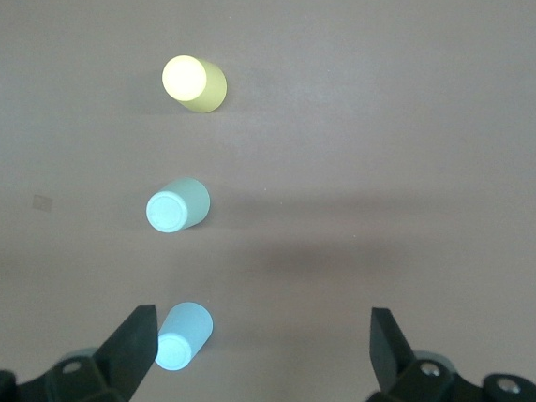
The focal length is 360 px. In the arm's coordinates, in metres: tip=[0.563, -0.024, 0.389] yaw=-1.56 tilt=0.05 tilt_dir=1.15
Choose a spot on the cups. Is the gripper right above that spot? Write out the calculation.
Cups: at (177, 205)
Where the gripper would land: (293, 198)
Gap right in the image ≈ -0.150 m
Gap up in the image ≈ 0.003 m
Image right, in the arm's axes = (cos(yaw), sin(yaw)) = (cos(-1.56), sin(-1.56)) = (0.011, -1.000)
Image up, in the arm's axes = (-sin(yaw), cos(yaw)) = (1.000, 0.011)
Move = gap right × image right + gap up × image up = -0.150 × (0.011, -1.000) + 0.003 × (1.000, 0.011) = (0.001, 0.150) m
Target = tip + move = (0.563, -0.024) + (0.001, 0.150) = (0.564, 0.126) m
Length of the move = √(0.001² + 0.150²) = 0.150 m
Lined up (within 0.02 m)? 0.150 ≥ 0.02, so no
